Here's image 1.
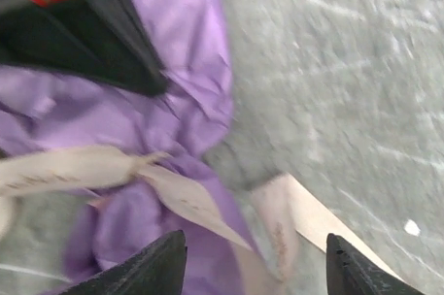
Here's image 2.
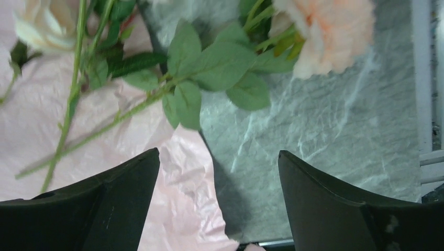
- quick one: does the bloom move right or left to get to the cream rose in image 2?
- left
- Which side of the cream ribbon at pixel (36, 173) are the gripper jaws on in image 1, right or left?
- right
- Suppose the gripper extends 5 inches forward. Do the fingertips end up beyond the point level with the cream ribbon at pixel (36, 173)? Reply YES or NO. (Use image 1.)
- YES
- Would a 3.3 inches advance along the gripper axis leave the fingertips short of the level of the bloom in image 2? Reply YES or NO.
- NO
